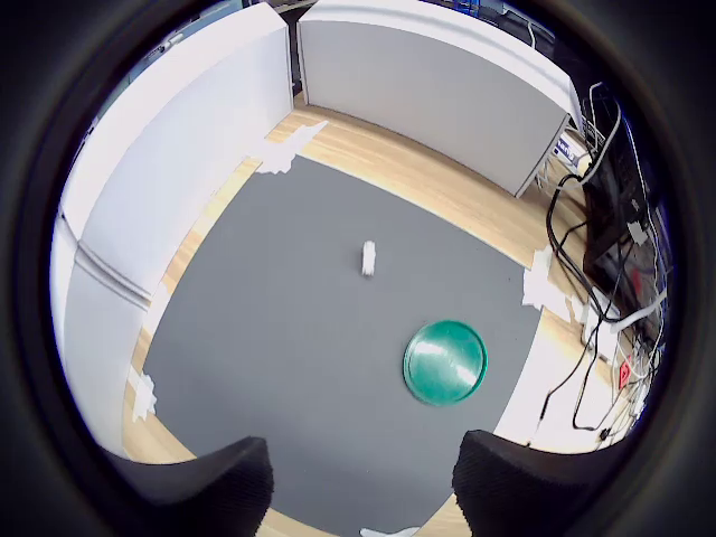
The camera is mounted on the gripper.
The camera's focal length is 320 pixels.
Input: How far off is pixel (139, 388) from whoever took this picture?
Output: ~0.266 m
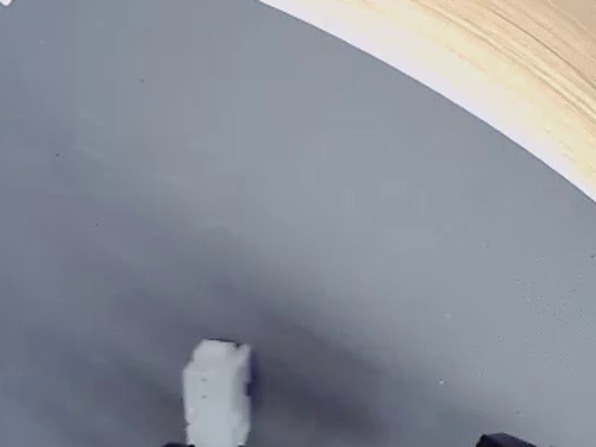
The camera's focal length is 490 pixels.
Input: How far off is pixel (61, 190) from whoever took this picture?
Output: ~0.116 m
